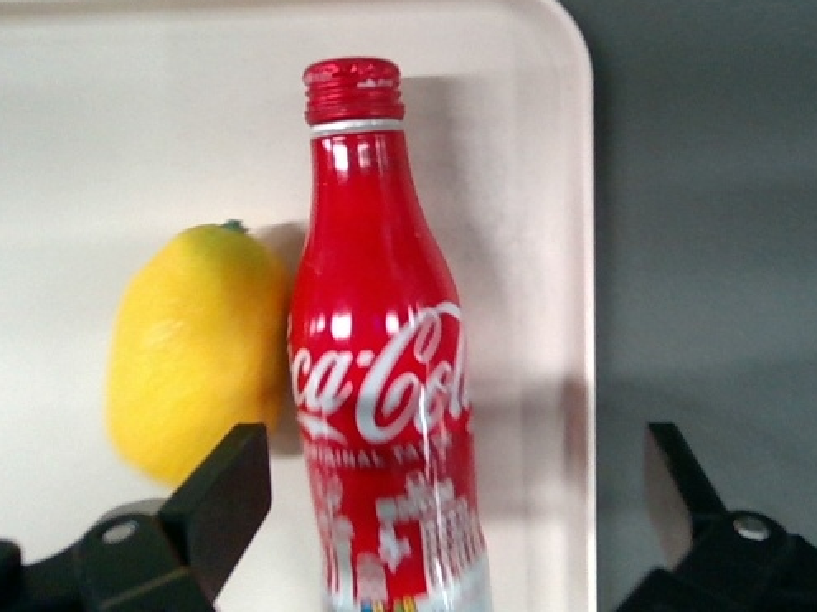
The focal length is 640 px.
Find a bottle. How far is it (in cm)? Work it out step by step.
Position in the image: (377, 347)
Edges: (290, 347), (462, 330)
Size in pixels = sqrt((462 - 290)^2 + (347 - 330)^2) = 173 px
Real size: about 4.6 cm
Distance = focal length * real size / size in pixels = 640 * 4.6 / 173 = 17.0 cm
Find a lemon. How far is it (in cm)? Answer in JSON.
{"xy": [197, 365], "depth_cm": 17.3}
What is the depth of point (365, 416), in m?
0.16
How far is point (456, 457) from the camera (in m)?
0.17
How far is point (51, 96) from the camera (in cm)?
22.0
